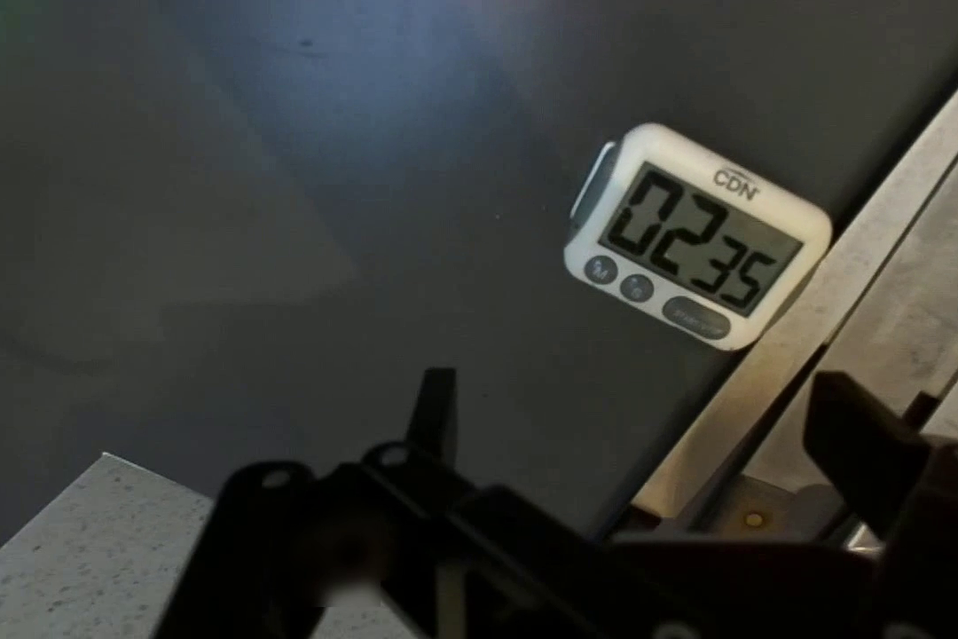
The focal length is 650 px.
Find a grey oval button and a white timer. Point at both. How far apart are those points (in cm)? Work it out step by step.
Grey oval button: pixel (686, 313), depth ~ 24.1 cm
White timer: pixel (698, 242), depth ~ 23.1 cm
Gap across the image ~ 2.5 cm
Depth gap = 24.1 - 23.1 = 1.0 cm
Total distance = sqrt(gap across the image**2 + depth gap**2) = sqrt(2.5**2 + 1.0**2) = 2.7 cm
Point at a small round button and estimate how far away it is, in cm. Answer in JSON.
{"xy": [634, 285], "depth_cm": 23.9}
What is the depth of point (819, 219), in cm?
22.1
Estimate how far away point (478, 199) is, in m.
0.262
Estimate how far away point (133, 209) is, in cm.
28.9
